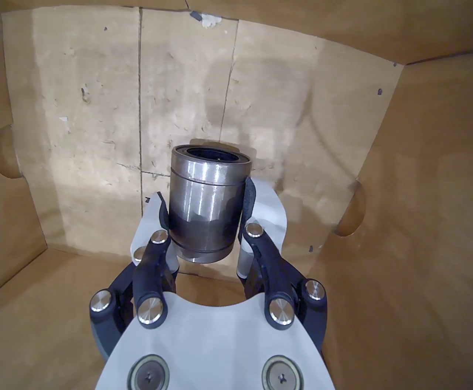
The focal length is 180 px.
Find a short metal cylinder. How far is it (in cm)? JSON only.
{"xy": [207, 176], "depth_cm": 9.6}
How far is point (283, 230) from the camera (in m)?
0.09
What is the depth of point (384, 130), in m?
0.12
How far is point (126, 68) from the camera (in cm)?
11.9
